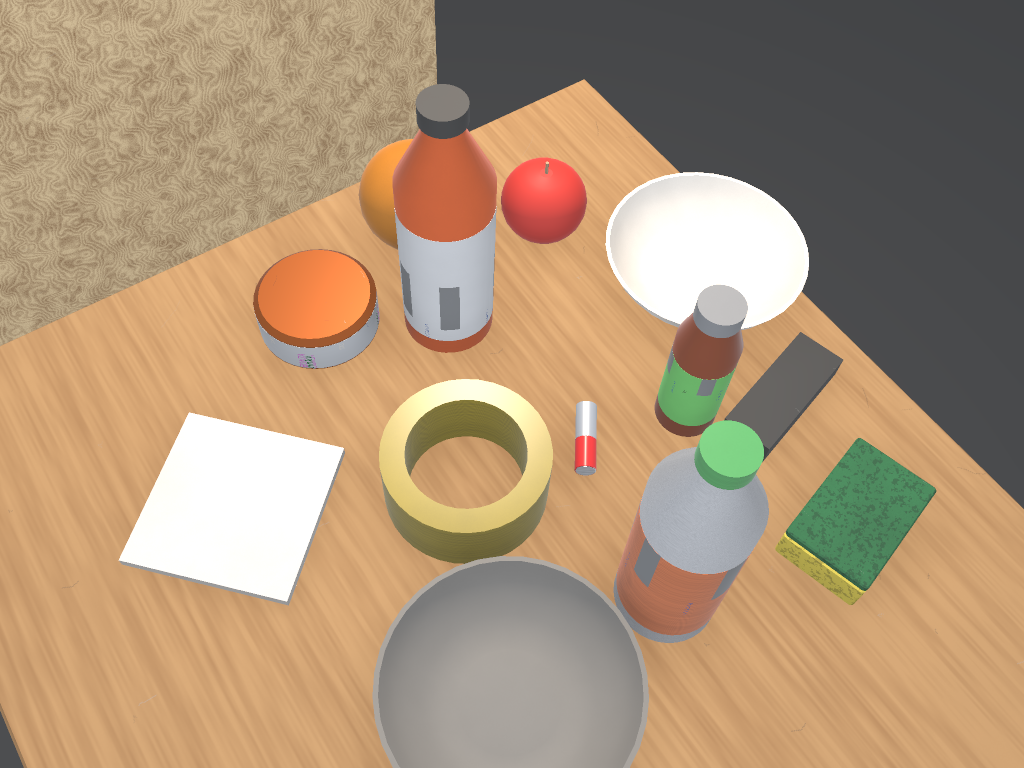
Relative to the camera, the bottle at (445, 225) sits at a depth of 60.0cm.
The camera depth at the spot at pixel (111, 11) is 86.5cm.
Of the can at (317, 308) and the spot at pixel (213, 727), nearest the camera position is the spot at pixel (213, 727).
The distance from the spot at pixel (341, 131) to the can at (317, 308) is 50.4cm.
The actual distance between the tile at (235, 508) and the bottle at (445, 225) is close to 22.4cm.
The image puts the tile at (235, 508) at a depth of 63.9cm.
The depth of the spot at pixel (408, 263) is 64.7cm.
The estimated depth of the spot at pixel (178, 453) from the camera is 65.8cm.
